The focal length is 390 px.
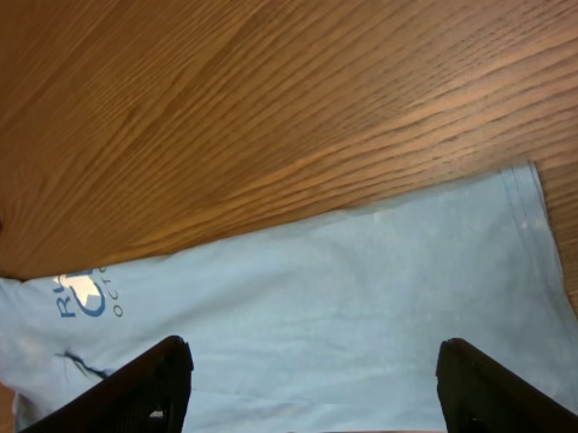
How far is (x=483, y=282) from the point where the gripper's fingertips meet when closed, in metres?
0.191

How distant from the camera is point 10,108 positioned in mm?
503

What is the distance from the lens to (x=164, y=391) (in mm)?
81

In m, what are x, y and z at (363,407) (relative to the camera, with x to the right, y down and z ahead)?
(0.058, 0.149, 0.301)

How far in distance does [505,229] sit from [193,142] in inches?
10.31

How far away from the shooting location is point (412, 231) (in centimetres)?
26.1

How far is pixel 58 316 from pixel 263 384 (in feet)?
1.036

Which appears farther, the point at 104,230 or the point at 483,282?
the point at 104,230

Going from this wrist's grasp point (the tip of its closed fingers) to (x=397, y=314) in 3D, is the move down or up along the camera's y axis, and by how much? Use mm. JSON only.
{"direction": "down", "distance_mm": 36}

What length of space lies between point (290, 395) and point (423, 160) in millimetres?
225

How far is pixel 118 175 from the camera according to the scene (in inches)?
16.33

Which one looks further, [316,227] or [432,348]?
[316,227]

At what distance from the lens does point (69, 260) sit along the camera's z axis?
48.4 centimetres

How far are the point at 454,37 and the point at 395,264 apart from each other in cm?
15.2

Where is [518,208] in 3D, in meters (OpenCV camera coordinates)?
(0.132, -0.004, 0.215)

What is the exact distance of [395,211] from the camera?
0.867ft

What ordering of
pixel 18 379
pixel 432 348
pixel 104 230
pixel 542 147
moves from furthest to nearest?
1. pixel 18 379
2. pixel 104 230
3. pixel 432 348
4. pixel 542 147

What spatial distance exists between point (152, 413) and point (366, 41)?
0.257m

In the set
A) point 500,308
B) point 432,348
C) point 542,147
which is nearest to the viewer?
point 542,147

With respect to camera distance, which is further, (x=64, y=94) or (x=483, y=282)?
(x=64, y=94)

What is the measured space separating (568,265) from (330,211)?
15.8 cm

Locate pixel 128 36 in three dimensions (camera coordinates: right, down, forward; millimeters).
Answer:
(-152, -172, 379)

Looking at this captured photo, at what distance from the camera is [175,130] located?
0.365 meters

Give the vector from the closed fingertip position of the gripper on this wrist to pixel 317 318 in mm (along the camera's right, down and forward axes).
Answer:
(17, 47, 217)

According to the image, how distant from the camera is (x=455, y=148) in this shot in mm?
244

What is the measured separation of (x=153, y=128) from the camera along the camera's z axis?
1.243ft

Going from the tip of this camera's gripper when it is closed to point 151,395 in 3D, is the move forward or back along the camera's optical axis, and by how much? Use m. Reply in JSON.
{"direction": "back", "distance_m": 0.020}
